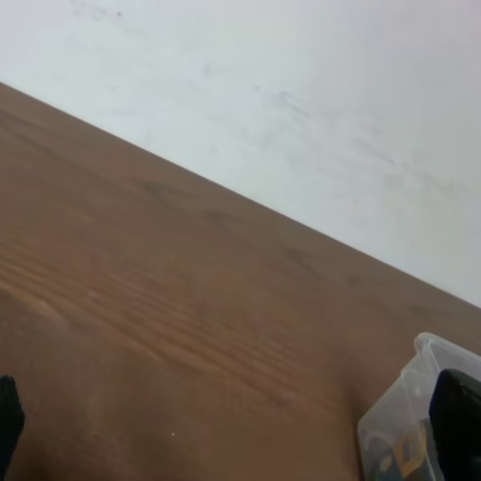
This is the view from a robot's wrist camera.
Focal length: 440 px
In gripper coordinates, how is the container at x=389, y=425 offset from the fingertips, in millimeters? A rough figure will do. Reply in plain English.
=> It needs 127mm right, 186mm down and 153mm forward.
